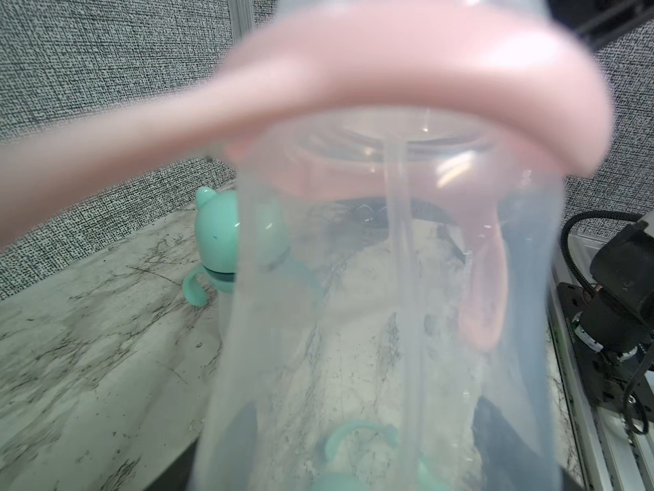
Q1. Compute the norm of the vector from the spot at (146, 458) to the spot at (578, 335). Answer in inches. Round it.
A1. about 20 in

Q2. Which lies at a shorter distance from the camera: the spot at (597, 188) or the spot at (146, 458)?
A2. the spot at (146, 458)

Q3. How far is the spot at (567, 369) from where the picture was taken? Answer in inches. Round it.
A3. about 12 in

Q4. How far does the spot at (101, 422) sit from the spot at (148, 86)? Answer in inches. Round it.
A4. about 20 in

